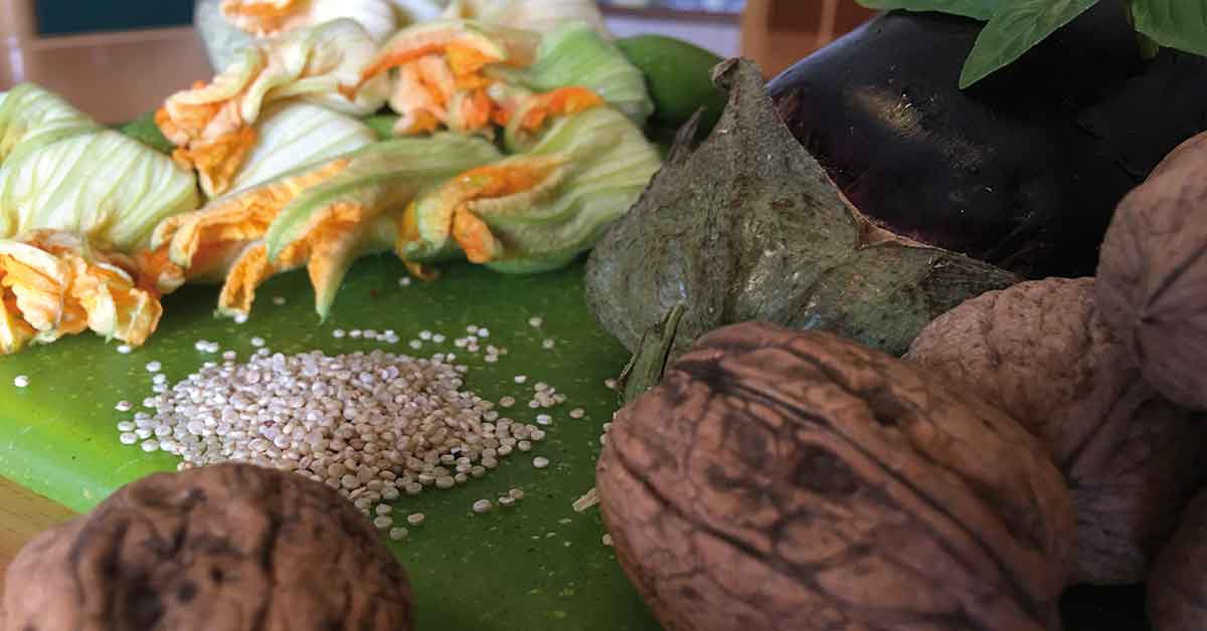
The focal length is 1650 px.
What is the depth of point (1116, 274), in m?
0.254
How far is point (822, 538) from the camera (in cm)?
24.1
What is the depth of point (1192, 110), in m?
0.314
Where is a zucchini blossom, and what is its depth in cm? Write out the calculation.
Location: (262, 83)
Edges: (173, 154), (370, 37)
Size in pixels = sqrt((370 - 173)^2 + (154 - 37)^2) = 229 px
Actual size ≈ 5.8 cm
Depth = focal length * actual size / size in pixels = 1650 * 5.8 / 229 = 41.8 cm
